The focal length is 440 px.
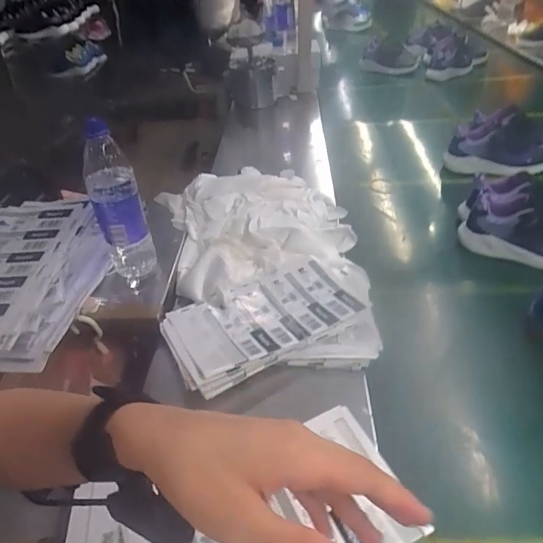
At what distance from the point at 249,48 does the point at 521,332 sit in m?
1.055

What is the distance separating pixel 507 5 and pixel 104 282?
7.702 ft

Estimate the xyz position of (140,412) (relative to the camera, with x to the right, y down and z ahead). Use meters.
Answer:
(-0.079, 0.085, 0.262)

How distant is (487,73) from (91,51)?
6.219ft

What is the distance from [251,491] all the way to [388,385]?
33.1 centimetres

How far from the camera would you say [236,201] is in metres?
0.762

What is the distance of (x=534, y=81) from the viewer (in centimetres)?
153.9

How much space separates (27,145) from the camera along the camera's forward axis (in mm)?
1688

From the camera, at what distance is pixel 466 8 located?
7.277ft

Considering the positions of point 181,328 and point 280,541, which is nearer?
point 280,541

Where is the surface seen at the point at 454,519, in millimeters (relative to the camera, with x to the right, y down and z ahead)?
(185, 250, 440)

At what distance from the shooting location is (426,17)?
2.217 meters

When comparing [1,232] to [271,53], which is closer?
[1,232]

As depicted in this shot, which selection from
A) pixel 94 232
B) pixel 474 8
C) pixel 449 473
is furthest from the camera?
pixel 474 8

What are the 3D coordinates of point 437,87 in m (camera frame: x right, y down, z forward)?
(0.599, -0.664, 1.571)

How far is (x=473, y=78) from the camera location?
1.509 metres

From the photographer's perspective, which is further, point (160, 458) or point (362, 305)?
point (362, 305)

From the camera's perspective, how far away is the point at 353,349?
20.99 inches

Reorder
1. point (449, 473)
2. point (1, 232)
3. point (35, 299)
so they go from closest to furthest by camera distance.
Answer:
point (449, 473) → point (35, 299) → point (1, 232)

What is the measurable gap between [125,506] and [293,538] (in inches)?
5.54

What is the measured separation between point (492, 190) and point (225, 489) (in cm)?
70.9

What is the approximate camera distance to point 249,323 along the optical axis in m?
0.567

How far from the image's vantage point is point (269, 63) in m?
1.217
